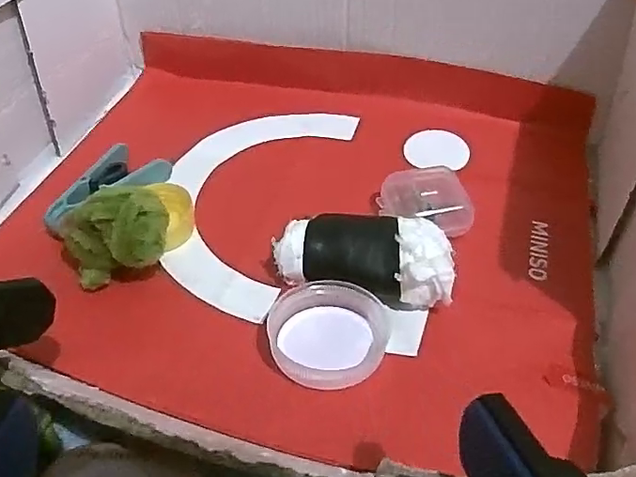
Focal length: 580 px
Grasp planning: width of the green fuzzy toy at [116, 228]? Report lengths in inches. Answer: 1.6 inches
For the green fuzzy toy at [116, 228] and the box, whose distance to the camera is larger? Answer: The box
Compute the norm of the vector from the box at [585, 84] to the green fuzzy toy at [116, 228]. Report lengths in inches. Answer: 8.7 inches
